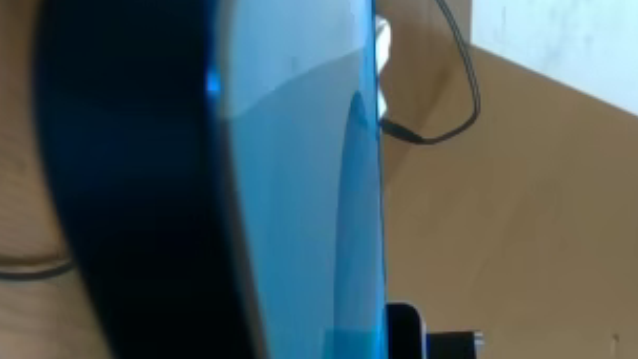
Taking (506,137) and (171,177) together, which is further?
(506,137)

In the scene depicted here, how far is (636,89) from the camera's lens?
0.85 m

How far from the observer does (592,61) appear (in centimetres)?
85.0

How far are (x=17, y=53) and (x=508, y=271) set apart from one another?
74.2 centimetres

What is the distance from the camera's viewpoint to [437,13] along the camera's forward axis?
799mm

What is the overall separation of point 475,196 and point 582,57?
234 mm

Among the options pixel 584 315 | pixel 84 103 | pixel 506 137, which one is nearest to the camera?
pixel 84 103

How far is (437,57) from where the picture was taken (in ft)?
2.97

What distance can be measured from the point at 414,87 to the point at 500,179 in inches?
7.37

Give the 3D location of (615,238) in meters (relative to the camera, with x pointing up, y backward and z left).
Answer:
(-0.079, -0.878, -0.399)

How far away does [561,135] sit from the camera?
0.92m

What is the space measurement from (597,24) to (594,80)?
135 mm

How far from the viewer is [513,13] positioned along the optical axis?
0.85 metres

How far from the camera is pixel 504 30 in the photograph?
35.46 inches

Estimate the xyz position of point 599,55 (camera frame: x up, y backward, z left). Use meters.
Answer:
(0.157, -0.828, -0.356)

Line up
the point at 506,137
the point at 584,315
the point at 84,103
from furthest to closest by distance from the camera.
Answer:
the point at 506,137 → the point at 584,315 → the point at 84,103

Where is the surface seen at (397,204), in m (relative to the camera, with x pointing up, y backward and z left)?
(-0.035, -0.948, -0.112)

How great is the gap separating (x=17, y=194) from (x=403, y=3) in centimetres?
45.0

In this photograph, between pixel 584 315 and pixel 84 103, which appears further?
pixel 584 315

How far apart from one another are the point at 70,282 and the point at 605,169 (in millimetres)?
737

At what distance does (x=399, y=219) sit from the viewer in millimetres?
943

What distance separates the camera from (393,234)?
940 mm

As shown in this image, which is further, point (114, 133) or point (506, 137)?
point (506, 137)
